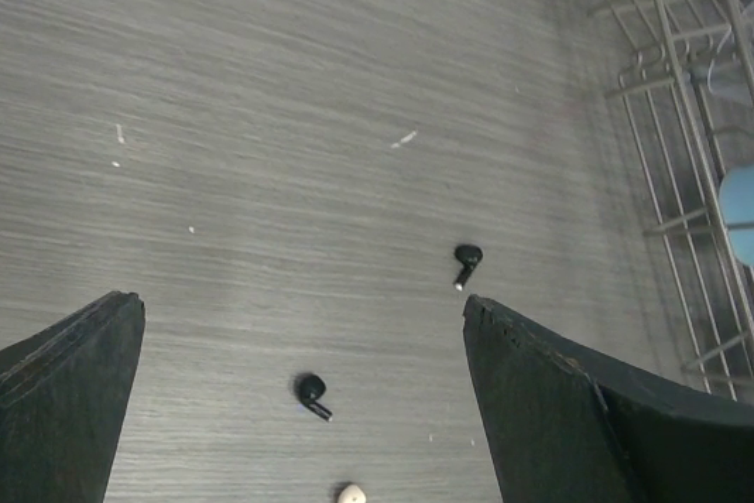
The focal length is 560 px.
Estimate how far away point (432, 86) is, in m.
0.396
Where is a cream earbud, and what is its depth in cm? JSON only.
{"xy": [352, 499], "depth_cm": 33.4}
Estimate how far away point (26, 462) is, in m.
0.088
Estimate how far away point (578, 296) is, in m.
0.429
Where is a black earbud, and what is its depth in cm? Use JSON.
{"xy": [308, 387], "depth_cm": 33.0}
